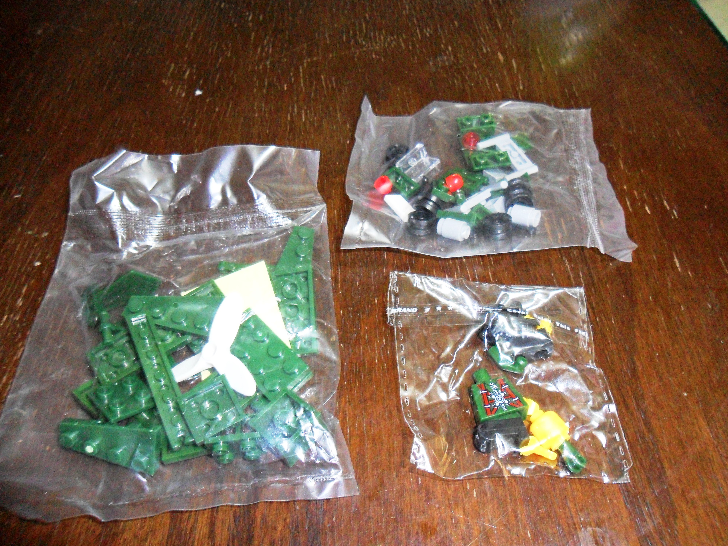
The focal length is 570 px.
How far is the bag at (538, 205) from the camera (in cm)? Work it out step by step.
Endpoints: (341, 241), (636, 246)
Real span ~ 12.3 cm
Span in pixels = sqrt((636 - 341)**2 + (246 - 241)**2) = 295 px
Depth = focal length * real span / span in pixels = 570 * 12.3 / 295 = 23.8 cm
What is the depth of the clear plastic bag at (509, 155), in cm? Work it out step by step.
Endpoints: (341, 240), (636, 245)
Real span ~ 12.3 cm
Span in pixels = sqrt((636 - 341)**2 + (245 - 240)**2) = 295 px
Depth = focal length * real span / span in pixels = 570 * 12.3 / 295 = 23.8 cm
